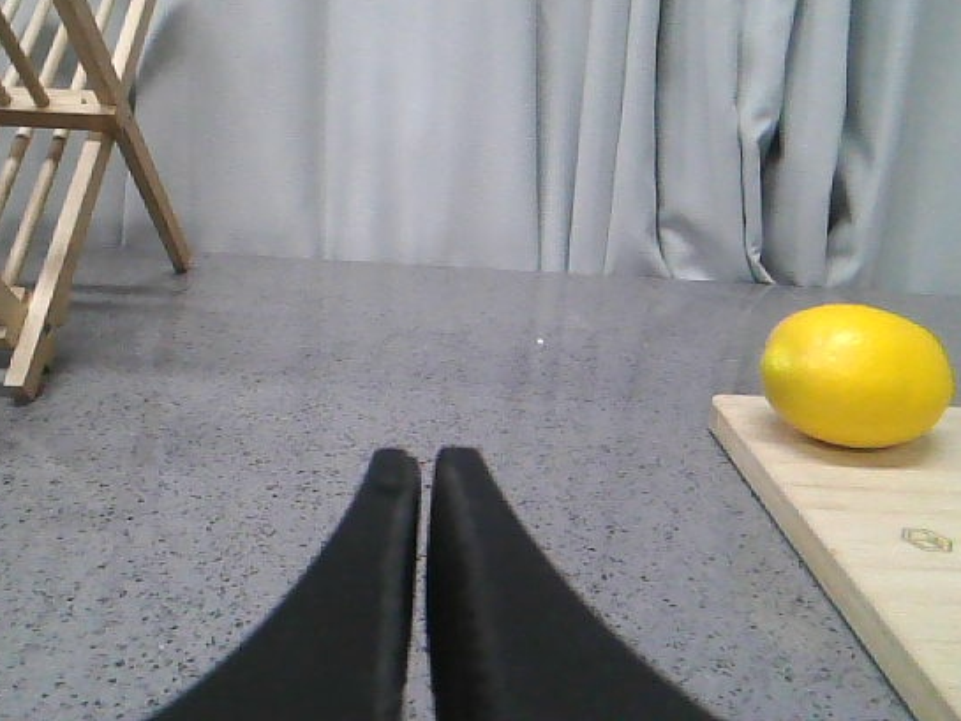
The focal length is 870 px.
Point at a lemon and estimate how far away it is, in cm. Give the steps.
Location: (856, 376)
Endpoints: (856, 305), (856, 446)
Apparent span = 446 - 305 = 141 px
Actual span ≈ 6.1 cm
Distance = focal length × actual span / apparent span = 870 × 6.1 / 141 = 37.6 cm
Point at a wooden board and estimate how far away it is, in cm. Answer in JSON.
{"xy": [891, 526], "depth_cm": 33.4}
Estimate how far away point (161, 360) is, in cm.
51.7
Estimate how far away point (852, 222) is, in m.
0.764
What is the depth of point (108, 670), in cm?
26.4
